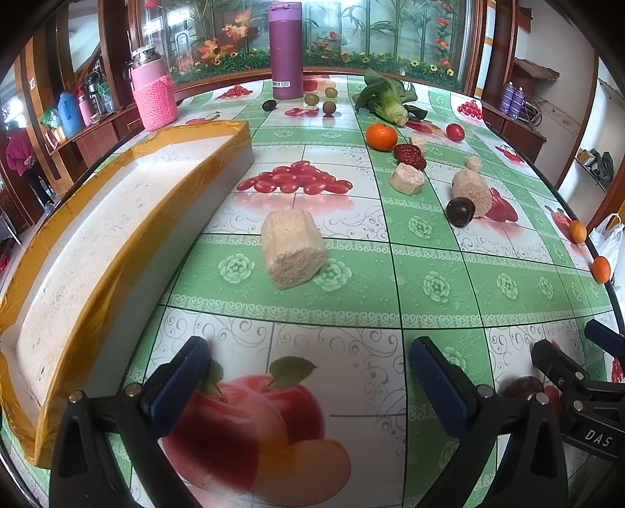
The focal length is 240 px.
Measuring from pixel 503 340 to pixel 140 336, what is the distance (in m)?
0.22

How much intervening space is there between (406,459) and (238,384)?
8.8 centimetres

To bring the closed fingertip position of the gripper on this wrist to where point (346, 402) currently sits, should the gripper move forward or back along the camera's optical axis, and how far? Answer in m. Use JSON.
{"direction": "back", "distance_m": 0.034}

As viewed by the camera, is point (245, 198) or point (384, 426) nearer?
point (384, 426)

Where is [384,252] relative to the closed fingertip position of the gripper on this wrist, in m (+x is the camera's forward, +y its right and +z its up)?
(0.018, 0.049, 0.046)

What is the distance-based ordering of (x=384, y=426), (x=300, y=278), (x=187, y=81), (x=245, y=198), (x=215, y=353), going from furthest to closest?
(x=187, y=81), (x=245, y=198), (x=300, y=278), (x=215, y=353), (x=384, y=426)

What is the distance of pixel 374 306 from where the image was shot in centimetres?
12.6

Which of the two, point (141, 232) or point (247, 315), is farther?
point (247, 315)

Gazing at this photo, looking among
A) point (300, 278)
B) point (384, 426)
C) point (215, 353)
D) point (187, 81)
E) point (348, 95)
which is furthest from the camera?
point (187, 81)

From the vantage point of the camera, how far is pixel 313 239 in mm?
119

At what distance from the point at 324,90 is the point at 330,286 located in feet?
1.62

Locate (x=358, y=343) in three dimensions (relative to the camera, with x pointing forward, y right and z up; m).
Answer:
(0.113, 0.024, -0.037)

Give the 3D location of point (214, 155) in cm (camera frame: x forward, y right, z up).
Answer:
(14.2, -6.4, 7.7)

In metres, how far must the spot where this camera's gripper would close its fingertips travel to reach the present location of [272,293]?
0.03

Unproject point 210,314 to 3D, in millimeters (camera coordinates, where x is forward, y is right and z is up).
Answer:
(122, -54, -25)

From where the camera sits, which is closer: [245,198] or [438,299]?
[438,299]

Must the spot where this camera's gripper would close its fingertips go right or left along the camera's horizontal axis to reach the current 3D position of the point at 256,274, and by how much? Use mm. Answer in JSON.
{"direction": "left", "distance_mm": 31}

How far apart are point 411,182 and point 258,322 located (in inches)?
6.24

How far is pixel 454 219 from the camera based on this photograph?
6.35 inches

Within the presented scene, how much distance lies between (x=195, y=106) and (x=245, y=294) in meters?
0.53

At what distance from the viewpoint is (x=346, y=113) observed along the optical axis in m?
0.32

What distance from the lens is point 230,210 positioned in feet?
0.57

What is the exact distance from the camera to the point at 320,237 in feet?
0.41

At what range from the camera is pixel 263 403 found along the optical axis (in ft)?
0.31

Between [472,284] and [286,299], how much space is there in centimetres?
12.2

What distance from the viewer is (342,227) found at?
16.2 cm

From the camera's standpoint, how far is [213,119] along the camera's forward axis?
32.6cm
